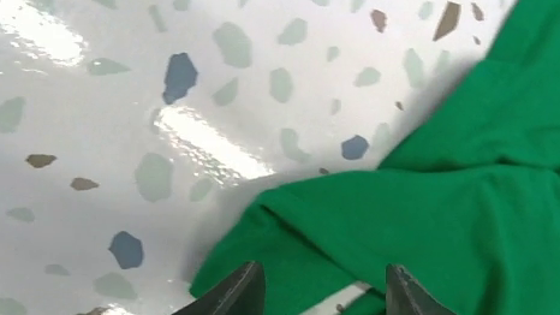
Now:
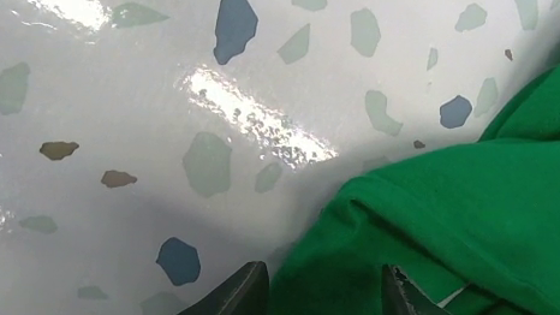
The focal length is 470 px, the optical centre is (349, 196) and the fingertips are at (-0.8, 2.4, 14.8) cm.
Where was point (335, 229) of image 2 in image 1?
[250, 230]
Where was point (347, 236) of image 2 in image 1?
[260, 235]
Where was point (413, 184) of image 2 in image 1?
[314, 198]
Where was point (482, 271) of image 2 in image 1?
[368, 271]
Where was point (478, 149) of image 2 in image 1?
[364, 175]
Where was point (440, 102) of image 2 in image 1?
[341, 140]
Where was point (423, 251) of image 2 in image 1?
[320, 251]
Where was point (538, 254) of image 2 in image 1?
[415, 260]
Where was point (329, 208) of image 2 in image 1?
[247, 213]
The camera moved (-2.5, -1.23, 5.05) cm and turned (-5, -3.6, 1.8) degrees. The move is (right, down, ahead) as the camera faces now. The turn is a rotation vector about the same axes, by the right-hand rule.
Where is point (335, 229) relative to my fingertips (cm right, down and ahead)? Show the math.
In image 1: (250, 230)
Lens distortion: small
Corrected for the turn = (250, 230) rotated by (5, 3.6, -1.8) degrees = (281, 191)
Shift in x = 281 − 335 = -54 px
Pixels from centre = 281 − 349 = -68 px
Depth = (focal length × move right − pixels from centre × move ahead) ÷ shift = (470 × (-2.5) − (-68) × 5.05) ÷ (-54) = (-1175 − (-343.4)) ÷ (-54) = -831.6 ÷ (-54) = 15.4 cm
Right of the camera = (x − centre x) × depth ÷ focal length = (335 − 349) × 15.4 ÷ 470 = -0.5 cm
Down from the camera = (y − centre y) × depth ÷ focal length = (229 − 196) × 15.4 ÷ 470 = 1.1 cm
Offset = (right, down, depth) − fingertips = (-0.5, 1.1, 15.4) − (-0.8, 2.4, 14.8) = (0.3, -1.3, 0.6) cm
Would closing now pinch that exact spot? maybe
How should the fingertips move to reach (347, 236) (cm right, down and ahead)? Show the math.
In image 1: (260, 235)
Lens distortion: small
Corrected for the turn = (260, 235) rotated by (5, 3.6, -1.8) degrees = (291, 196)
Shift in x = 291 − 347 = -56 px
Pixels from centre = 291 − 349 = -58 px
Depth = (focal length × move right − pixels from centre × move ahead) ÷ shift = (470 × (-2.5) − (-58) × 5.05) ÷ (-56) = (-1175 − (-292.9)) ÷ (-56) = -882.1 ÷ (-56) = 15.8 cm
Right of the camera = (x − centre x) × depth ÷ focal length = (347 − 349) × 15.8 ÷ 470 = -0.1 cm
Down from the camera = (y − centre y) × depth ÷ focal length = (236 − 196) × 15.8 ÷ 470 = 1.3 cm
Offset = (right, down, depth) − fingertips = (-0.1, 1.3, 15.8) − (-0.8, 2.4, 14.8) = (0.7, -1.1, 1.0) cm
Would closing now pinch that exact spot? maybe
